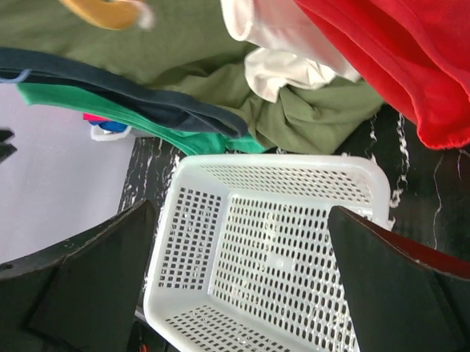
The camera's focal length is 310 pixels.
For someone looking through this camera's viewfinder, is the red garment located at 415,34 on their left or right?
right
If the goal is to get the red garment located at 415,34 nearer the photo's vertical midline, should I tap its left or right side?
right
